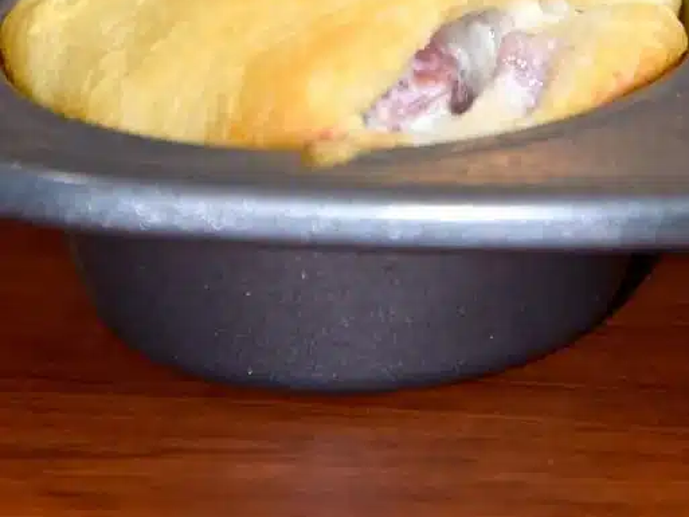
Check: the muffin tin cup at (x=343, y=309) nearer than 60 centimetres to camera? Return JSON.
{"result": true}
From where this photo was taken, how far away is the point at (x=650, y=300)? Give it in cm. Return JSON.
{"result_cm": 34.6}
How much distance separates the camera from the point at (x=602, y=192)? Give it in cm. Return JSON.
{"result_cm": 30.3}
From this vantage point, how far off is the point at (x=266, y=316)? Give it in cm. Return JSON.
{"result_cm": 33.0}
Between the point at (x=384, y=191) and the muffin tin cup at (x=343, y=309), what's the distance? Give it in cm. Return JSON.
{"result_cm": 3.2}
